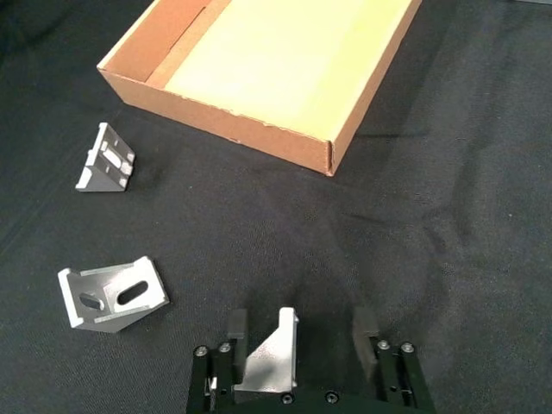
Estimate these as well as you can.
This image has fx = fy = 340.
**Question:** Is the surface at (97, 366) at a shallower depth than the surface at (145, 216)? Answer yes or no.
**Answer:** yes

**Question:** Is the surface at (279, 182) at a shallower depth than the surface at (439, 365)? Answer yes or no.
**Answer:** no

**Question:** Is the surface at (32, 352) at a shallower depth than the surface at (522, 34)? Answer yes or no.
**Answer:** yes

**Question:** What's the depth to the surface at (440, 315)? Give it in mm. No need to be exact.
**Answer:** 194 millimetres

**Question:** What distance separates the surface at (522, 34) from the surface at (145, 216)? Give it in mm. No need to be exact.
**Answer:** 332 millimetres

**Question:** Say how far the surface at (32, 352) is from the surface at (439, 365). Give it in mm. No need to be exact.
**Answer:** 247 millimetres

